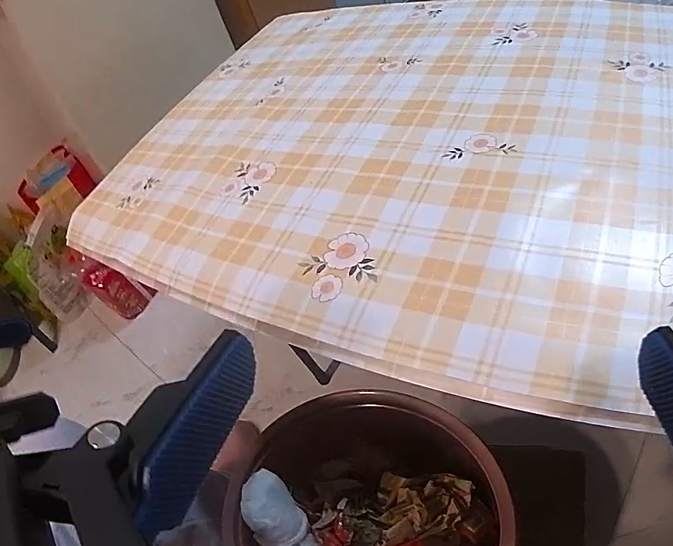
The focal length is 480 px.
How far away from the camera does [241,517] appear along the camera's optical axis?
0.41 metres

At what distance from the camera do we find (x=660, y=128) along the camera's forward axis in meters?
0.36

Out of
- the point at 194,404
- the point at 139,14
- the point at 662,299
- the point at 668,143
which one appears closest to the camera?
the point at 194,404

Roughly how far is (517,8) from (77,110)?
91.5 centimetres

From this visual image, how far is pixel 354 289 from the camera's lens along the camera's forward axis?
0.38m

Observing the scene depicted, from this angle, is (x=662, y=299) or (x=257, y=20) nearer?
(x=662, y=299)

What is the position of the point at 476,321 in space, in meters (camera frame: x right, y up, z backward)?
(0.095, -0.035, -0.320)

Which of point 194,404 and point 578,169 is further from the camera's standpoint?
point 578,169

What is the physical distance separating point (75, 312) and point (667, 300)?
4.746 feet

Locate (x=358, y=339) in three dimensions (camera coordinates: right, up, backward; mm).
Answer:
(15, -48, -348)

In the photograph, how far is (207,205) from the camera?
0.52 metres

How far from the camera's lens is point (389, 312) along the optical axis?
35.3 centimetres

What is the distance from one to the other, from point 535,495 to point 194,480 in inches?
25.80

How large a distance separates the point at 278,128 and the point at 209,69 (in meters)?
0.70

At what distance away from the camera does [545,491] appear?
1.967 feet

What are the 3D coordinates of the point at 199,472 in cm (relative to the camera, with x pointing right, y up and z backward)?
(-3.1, -4.3, -9.6)

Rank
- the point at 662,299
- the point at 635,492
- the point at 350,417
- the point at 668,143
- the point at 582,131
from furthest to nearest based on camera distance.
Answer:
1. the point at 635,492
2. the point at 350,417
3. the point at 582,131
4. the point at 668,143
5. the point at 662,299

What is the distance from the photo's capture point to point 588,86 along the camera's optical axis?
426mm

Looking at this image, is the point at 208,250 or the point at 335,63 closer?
the point at 208,250

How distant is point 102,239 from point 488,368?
1.603 feet

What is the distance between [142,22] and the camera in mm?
943

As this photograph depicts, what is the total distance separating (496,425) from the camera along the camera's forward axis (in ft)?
2.43

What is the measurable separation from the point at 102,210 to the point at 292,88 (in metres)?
0.31
